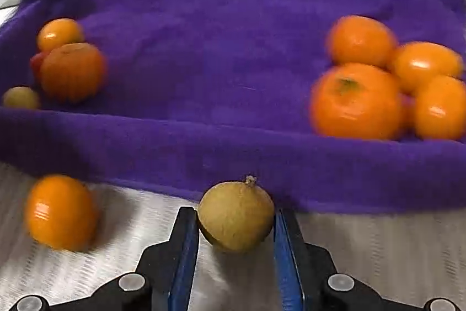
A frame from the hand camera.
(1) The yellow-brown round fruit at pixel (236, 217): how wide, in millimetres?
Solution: 26 mm
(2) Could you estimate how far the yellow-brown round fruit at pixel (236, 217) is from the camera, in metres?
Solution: 0.110 m
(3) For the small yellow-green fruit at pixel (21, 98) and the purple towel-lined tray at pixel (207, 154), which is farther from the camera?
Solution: the small yellow-green fruit
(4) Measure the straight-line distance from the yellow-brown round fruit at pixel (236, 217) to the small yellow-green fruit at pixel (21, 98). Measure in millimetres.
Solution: 155 mm
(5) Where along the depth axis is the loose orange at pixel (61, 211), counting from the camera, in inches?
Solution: 4.8 in
